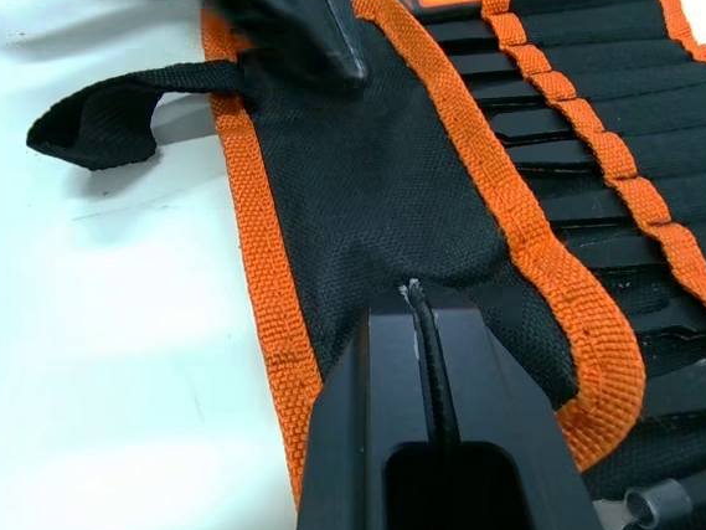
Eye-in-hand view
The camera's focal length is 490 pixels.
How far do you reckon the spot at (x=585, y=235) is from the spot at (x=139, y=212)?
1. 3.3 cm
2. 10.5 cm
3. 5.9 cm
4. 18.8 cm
2

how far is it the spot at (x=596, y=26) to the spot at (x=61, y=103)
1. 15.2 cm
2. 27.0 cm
1

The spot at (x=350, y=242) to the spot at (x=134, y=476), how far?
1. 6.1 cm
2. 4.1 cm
1

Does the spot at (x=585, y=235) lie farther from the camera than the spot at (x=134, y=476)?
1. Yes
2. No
1

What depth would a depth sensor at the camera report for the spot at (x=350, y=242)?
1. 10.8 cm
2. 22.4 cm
1

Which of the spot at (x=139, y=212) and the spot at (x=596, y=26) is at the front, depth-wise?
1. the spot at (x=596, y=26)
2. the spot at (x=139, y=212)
2

